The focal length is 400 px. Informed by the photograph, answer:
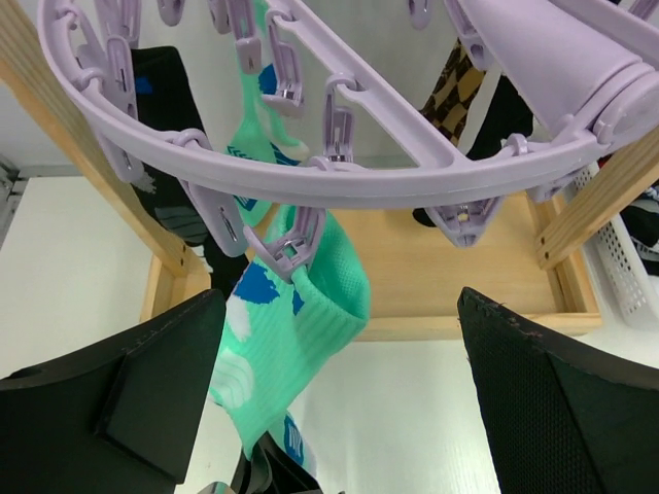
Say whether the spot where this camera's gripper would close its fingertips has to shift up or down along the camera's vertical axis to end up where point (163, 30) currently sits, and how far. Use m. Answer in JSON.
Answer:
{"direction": "up", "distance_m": 0.278}

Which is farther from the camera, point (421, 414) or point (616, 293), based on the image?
point (616, 293)

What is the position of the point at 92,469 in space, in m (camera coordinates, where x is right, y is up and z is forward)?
(-0.046, -0.042, 0.075)

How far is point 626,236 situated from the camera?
0.475m

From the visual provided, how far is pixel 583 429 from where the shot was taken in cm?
7.2

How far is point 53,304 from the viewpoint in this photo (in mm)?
559

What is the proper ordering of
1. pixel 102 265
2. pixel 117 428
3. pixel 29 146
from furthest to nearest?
1. pixel 29 146
2. pixel 102 265
3. pixel 117 428

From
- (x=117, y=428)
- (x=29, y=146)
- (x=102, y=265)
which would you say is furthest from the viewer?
(x=29, y=146)

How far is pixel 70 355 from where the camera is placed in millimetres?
85

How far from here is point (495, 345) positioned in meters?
0.114

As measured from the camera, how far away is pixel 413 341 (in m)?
0.526

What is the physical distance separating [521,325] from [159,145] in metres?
0.124

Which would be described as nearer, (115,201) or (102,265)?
(115,201)

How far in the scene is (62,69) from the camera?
159mm

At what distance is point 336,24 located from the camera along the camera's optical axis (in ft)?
1.575

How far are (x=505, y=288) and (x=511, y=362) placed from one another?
490mm

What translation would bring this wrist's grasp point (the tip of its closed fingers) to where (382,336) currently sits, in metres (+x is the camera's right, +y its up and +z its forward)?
(0.059, -0.092, 0.358)

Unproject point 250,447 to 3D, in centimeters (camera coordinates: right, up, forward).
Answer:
(-6.5, -15.4, 30.8)

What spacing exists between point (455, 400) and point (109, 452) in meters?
0.479

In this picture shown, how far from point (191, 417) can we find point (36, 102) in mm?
283

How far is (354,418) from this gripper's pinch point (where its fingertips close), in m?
0.385

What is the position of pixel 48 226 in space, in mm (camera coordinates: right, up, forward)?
(-444, 32, 618)

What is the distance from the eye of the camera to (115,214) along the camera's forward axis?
2.055ft

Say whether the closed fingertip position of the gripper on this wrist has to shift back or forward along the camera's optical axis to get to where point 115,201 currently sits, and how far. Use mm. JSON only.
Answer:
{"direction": "forward", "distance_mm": 248}

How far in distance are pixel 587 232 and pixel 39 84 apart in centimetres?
54.7

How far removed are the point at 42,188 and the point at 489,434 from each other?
30.07 inches

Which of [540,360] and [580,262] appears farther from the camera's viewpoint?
[580,262]
